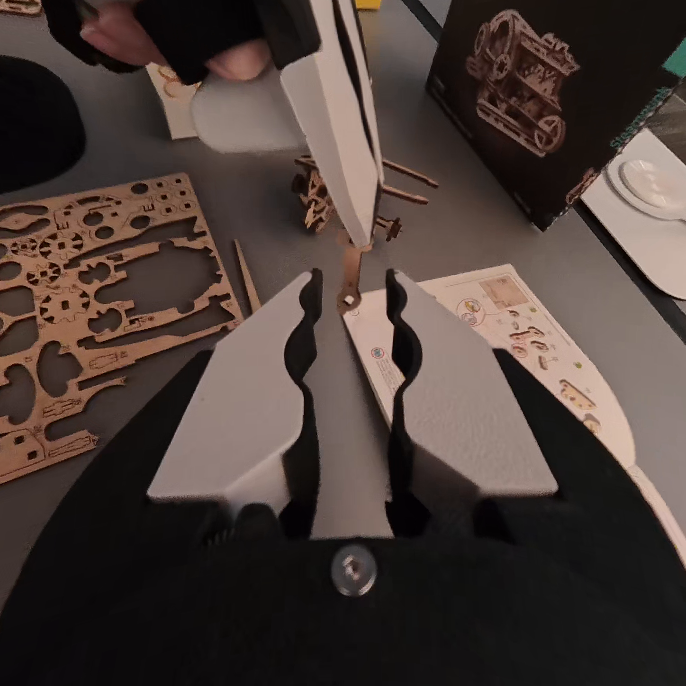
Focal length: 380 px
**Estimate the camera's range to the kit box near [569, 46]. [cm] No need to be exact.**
22

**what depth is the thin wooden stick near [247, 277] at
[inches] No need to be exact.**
9

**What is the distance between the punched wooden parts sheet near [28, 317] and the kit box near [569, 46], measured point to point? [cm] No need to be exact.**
36

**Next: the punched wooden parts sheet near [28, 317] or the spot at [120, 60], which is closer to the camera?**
spot at [120, 60]

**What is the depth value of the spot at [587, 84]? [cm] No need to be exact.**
22

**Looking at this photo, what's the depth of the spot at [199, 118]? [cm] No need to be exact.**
13

